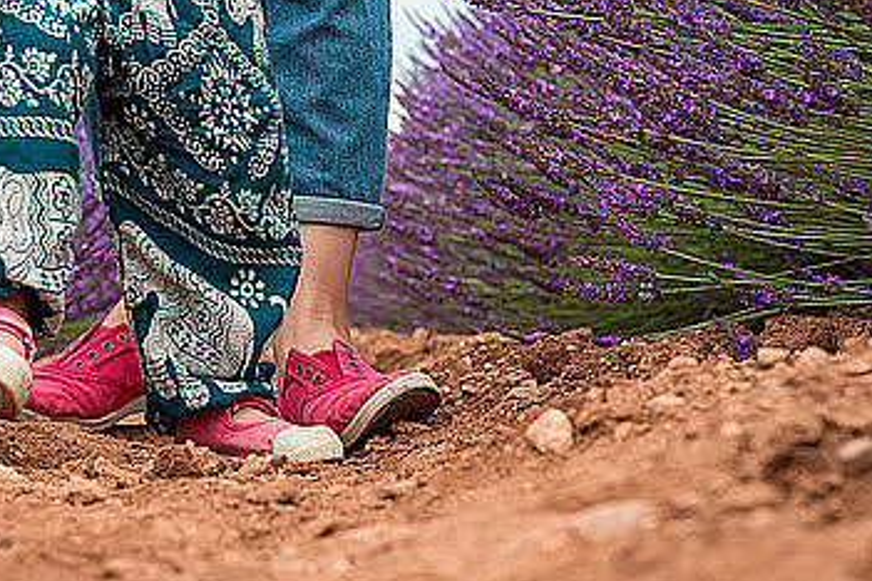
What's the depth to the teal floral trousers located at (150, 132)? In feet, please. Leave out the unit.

5.8

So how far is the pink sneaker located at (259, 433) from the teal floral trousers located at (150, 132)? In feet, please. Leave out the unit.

0.8

